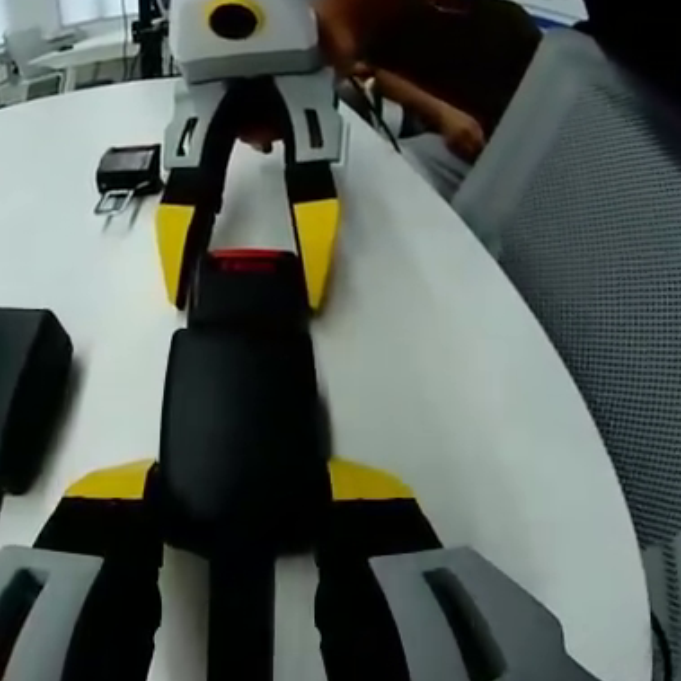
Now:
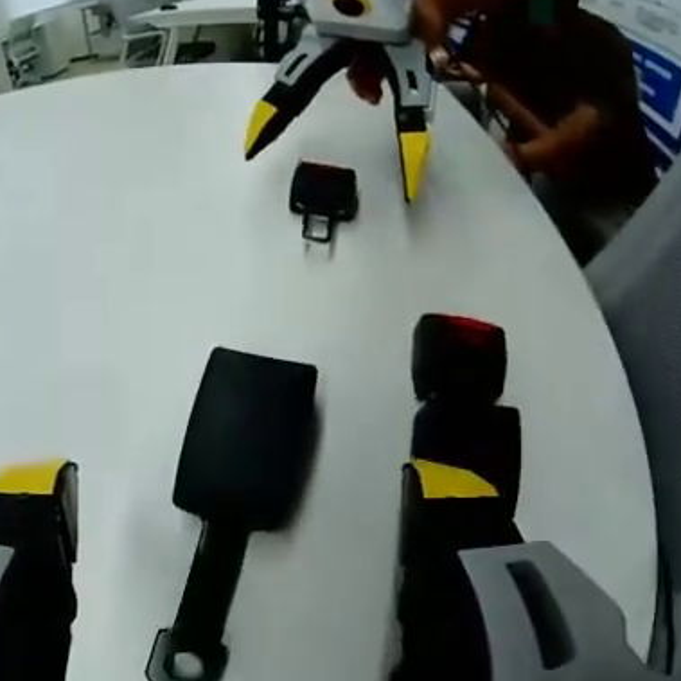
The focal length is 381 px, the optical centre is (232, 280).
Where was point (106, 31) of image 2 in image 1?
[14, 80]
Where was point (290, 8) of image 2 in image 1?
[156, 26]
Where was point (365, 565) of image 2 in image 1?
hidden
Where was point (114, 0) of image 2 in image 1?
[16, 46]
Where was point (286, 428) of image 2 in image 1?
[19, 375]
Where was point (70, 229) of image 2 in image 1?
out of view
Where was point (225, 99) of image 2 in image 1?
[81, 117]
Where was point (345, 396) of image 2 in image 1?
[121, 354]
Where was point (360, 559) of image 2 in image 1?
hidden
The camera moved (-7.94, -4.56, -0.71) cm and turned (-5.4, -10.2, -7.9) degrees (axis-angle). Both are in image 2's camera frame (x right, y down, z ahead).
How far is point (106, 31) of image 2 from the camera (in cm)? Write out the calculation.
Match in image 1: (14, 80)
Lens distortion: too large to triangulate
Estimated depth ~ 342.1 cm
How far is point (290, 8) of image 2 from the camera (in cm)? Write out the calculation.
Match in image 1: (156, 26)
Lens distortion: too large to triangulate
Estimated depth ~ 62.2 cm
